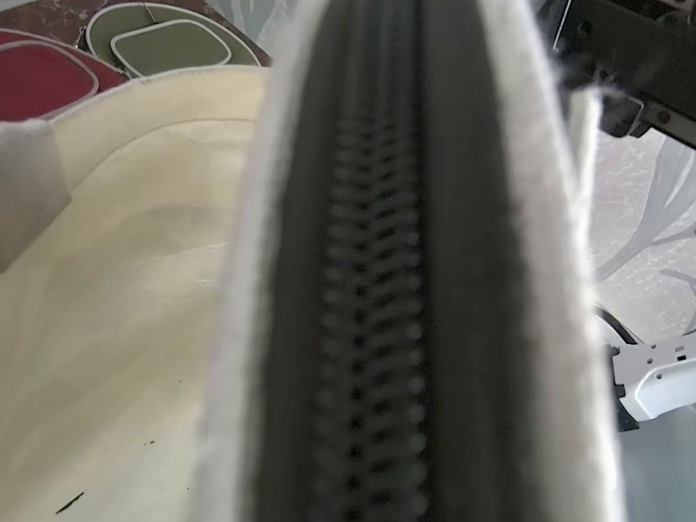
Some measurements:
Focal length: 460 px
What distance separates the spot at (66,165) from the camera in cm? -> The estimated depth of the spot at (66,165) from the camera is 18.7 centimetres.
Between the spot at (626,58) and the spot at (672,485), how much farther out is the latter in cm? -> The distance from the camera to the spot at (672,485) minus the distance to the spot at (626,58) comes out to 42.0 centimetres.
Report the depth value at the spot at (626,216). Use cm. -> In camera coordinates, the spot at (626,216) has a depth of 67.5 centimetres.
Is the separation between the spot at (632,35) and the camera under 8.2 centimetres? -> no
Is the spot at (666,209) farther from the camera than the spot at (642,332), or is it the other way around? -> Of the spot at (666,209) and the spot at (642,332), the camera is farther from the spot at (642,332).
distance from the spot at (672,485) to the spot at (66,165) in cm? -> A string stretched from the spot at (672,485) to the spot at (66,165) would measure 80.9 centimetres.
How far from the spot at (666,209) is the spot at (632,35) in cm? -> The estimated distance from the spot at (666,209) to the spot at (632,35) is 57.1 centimetres.
